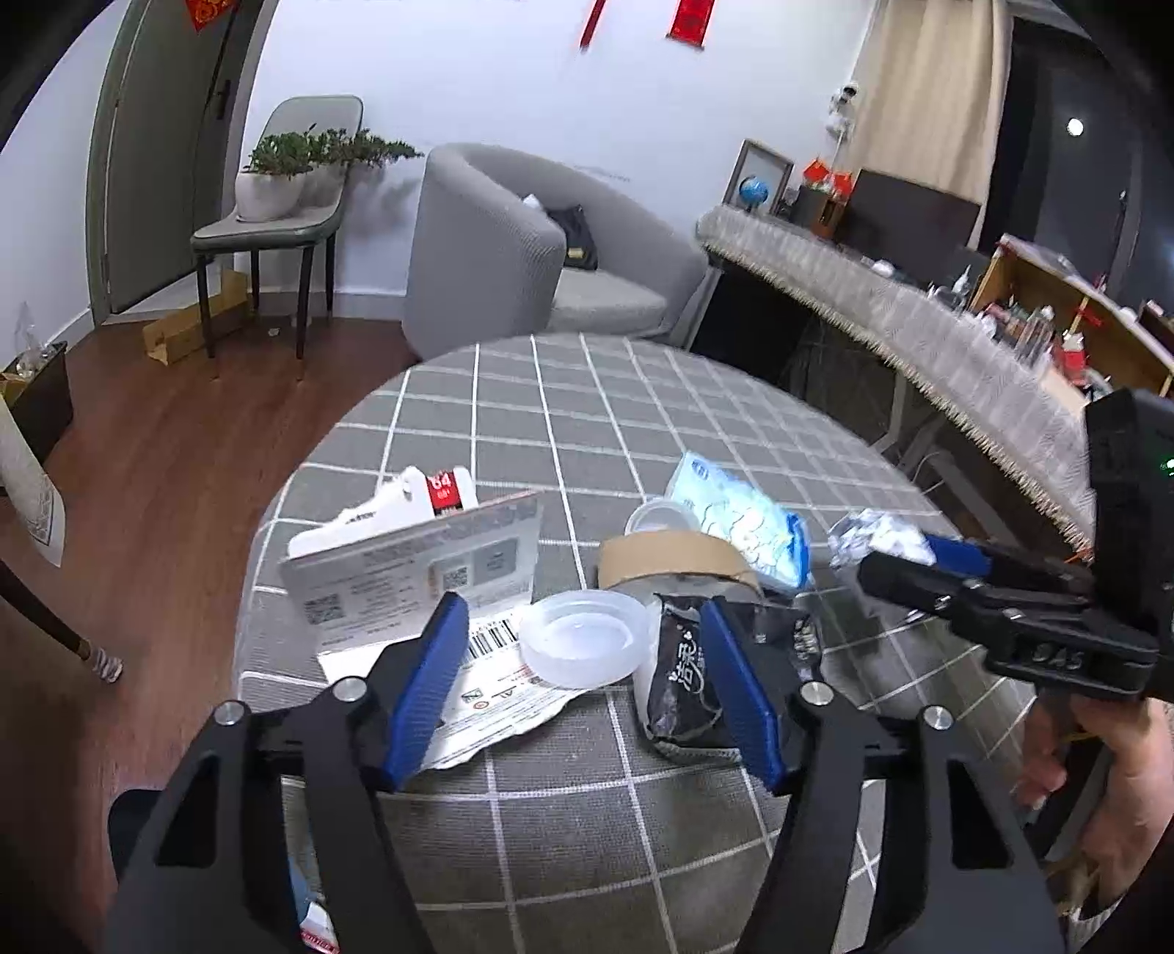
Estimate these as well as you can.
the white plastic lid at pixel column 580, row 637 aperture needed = 40mm
